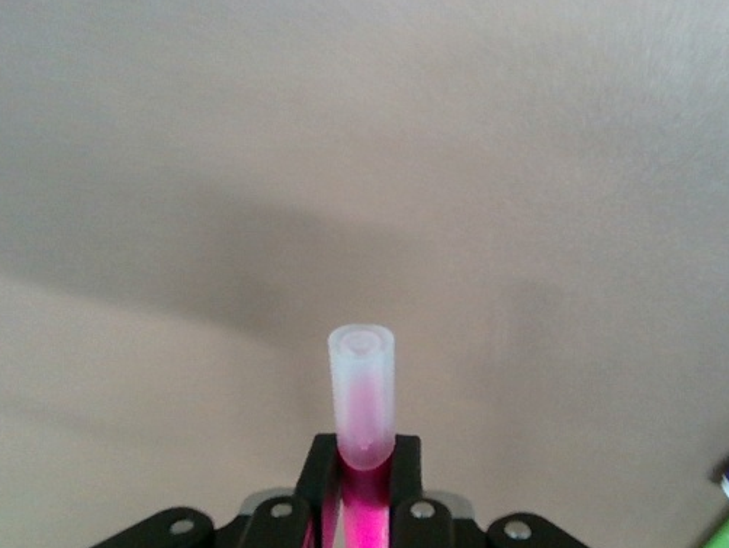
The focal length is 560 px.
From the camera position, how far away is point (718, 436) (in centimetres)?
22.4

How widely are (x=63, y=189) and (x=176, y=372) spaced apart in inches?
3.36

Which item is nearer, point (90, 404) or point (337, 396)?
point (337, 396)

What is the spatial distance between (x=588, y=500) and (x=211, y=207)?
207 mm

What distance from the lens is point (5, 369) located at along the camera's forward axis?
10.07 inches

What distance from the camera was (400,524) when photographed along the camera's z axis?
114 mm

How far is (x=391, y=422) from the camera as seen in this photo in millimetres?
145

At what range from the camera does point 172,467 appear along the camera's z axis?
272 mm

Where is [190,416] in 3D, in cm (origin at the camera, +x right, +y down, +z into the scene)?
(-7.7, 6.4, 25.5)

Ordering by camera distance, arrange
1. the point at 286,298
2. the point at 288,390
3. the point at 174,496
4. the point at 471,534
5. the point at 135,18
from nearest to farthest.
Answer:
the point at 471,534, the point at 135,18, the point at 286,298, the point at 288,390, the point at 174,496

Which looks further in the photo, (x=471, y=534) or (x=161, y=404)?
(x=161, y=404)

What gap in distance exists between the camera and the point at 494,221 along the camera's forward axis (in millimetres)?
194

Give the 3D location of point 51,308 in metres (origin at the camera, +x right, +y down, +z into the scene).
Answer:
(-0.127, 0.014, 0.237)

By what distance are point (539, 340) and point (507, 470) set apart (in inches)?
2.76

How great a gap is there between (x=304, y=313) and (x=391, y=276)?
3.8 cm

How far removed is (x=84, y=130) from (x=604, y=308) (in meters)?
0.20

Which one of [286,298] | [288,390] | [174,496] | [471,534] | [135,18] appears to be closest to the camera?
[471,534]

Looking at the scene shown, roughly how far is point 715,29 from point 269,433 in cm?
22.5

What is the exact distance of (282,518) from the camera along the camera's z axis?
0.382ft

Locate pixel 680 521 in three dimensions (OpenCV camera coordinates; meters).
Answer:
(0.146, 0.114, 0.249)

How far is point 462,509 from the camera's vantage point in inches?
9.69

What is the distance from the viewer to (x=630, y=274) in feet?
0.64

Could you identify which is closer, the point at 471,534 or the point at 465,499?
the point at 471,534
